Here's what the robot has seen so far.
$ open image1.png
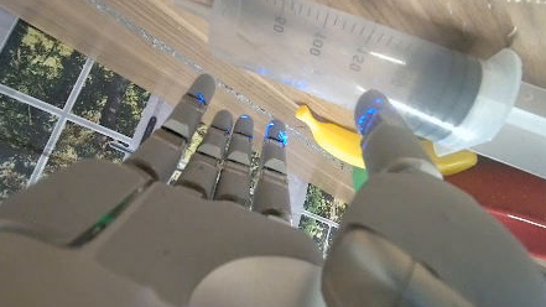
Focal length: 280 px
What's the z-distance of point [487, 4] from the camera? Approximately 0.143 m.
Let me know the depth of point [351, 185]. Approximately 0.655 m.
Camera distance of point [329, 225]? Approximately 0.891 m.
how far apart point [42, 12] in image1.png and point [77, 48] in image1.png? Approximately 0.094 m.
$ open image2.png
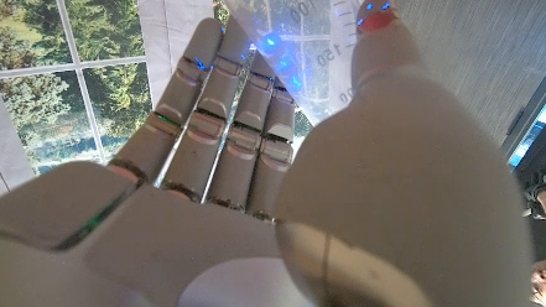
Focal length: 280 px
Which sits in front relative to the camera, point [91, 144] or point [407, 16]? Point [91, 144].
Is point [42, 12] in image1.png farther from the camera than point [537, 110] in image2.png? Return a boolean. False
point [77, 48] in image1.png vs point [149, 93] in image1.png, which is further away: Point [149, 93] in image1.png.
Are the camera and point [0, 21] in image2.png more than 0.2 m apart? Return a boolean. True
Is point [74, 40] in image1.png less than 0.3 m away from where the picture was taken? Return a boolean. False
